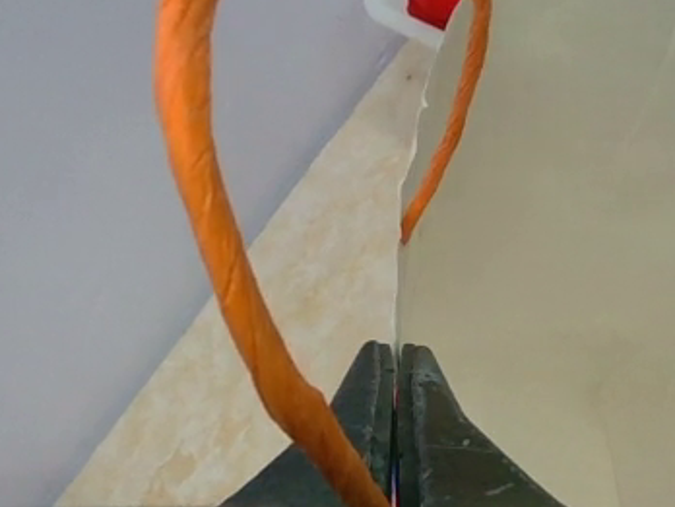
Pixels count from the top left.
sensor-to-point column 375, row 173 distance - 0.637 meters
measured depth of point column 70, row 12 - 0.523 meters
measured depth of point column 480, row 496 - 0.083 meters
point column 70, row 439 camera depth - 0.630 meters
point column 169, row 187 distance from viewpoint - 0.612 meters
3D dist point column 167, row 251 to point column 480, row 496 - 0.563 meters
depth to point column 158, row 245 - 0.622 meters
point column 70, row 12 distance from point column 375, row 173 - 0.239 meters
